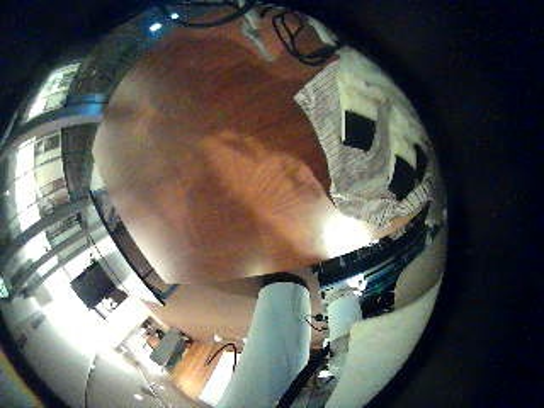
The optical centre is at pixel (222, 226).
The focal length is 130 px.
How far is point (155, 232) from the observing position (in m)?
0.308

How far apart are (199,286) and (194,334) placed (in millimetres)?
3385

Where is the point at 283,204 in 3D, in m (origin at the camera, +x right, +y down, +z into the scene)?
(0.086, -0.030, 0.164)

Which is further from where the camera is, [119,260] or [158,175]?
[119,260]

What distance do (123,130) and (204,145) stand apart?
0.812 ft

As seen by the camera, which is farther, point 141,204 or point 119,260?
point 119,260

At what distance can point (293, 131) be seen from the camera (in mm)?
118

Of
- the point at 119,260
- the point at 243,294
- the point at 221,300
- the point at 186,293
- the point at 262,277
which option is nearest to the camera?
the point at 119,260

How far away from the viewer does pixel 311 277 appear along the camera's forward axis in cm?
96.3

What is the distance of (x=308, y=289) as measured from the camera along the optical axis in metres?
1.027

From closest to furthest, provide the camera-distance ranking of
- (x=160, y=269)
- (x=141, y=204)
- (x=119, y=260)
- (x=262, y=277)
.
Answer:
(x=141, y=204) → (x=160, y=269) → (x=119, y=260) → (x=262, y=277)

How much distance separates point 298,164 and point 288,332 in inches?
37.30

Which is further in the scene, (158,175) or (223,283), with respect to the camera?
(223,283)

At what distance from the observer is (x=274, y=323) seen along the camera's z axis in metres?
0.691

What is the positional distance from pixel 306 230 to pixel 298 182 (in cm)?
7.0

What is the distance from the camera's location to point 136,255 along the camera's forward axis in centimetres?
215.2

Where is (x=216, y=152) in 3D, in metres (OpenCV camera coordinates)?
(-0.006, -0.107, 0.167)

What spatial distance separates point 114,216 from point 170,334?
537.4 cm

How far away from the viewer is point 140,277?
600 mm

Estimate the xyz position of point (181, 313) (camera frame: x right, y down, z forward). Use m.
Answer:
(-1.034, 2.265, 2.801)

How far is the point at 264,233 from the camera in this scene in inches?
7.66

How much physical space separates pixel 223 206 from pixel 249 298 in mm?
1605

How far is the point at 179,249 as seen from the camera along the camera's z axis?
29.6 centimetres
